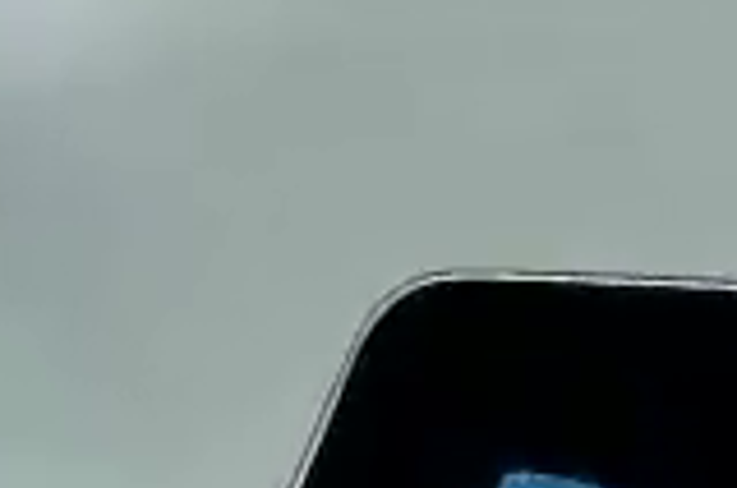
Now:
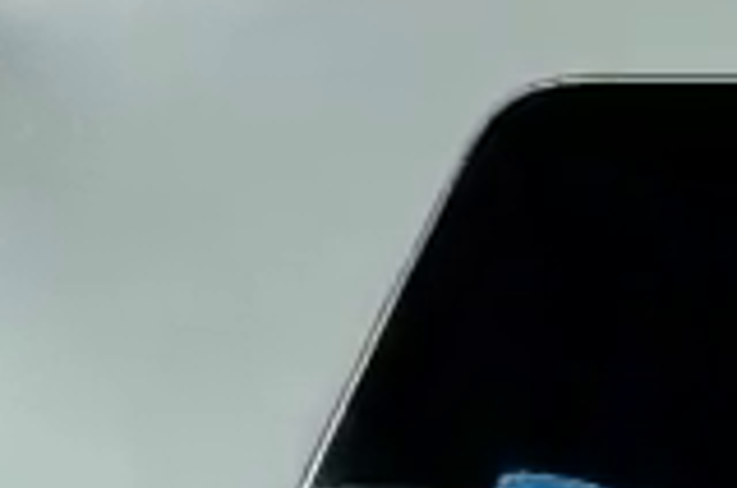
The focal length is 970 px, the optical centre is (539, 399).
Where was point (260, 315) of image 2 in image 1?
out of view
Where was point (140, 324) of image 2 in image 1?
out of view
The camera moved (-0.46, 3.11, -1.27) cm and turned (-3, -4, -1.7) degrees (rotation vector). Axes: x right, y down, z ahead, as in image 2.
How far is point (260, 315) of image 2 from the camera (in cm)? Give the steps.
Same point in image 1: out of view, so can't triangulate
Depth ≈ 23.2 cm
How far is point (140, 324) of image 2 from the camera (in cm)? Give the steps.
Same point in image 1: out of view, so can't triangulate
Depth ≈ 25.2 cm
